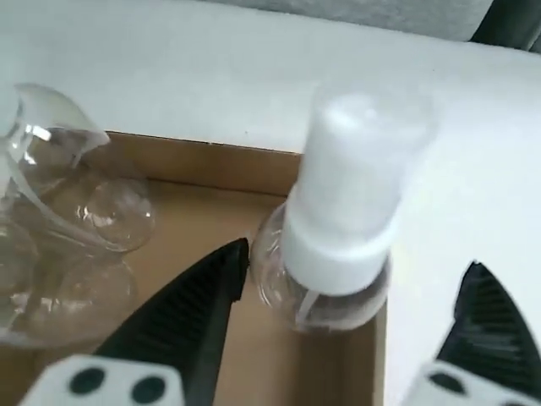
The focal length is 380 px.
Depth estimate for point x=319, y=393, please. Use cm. 18.5 centimeters
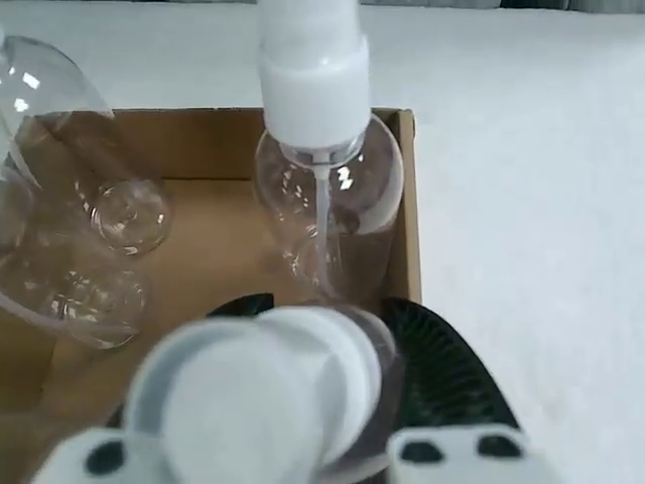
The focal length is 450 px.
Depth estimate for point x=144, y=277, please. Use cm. 20.1 centimeters
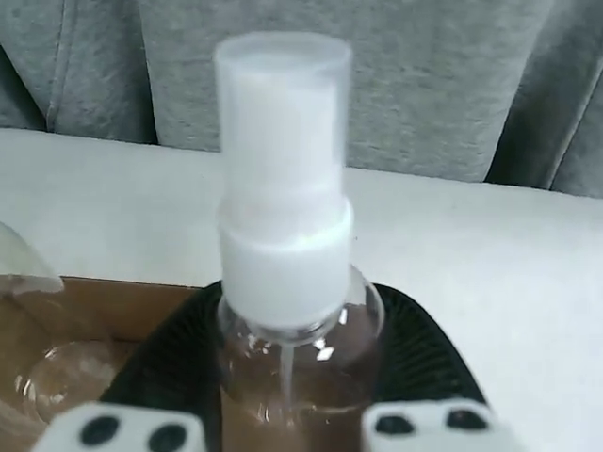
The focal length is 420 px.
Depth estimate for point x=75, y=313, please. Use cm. 16.6 centimeters
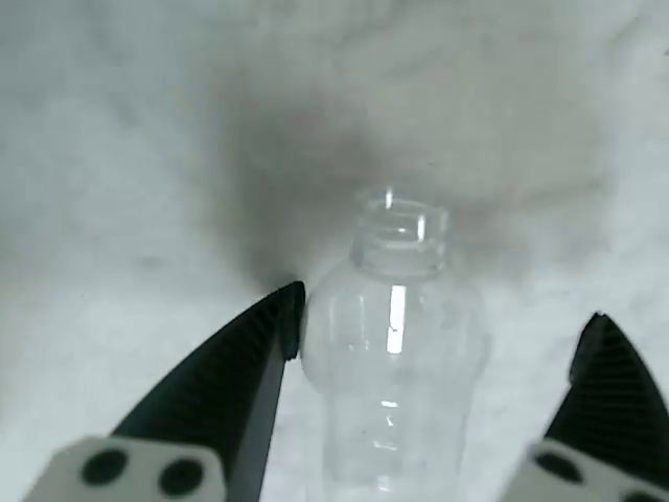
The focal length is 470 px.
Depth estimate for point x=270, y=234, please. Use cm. 12.1 centimeters
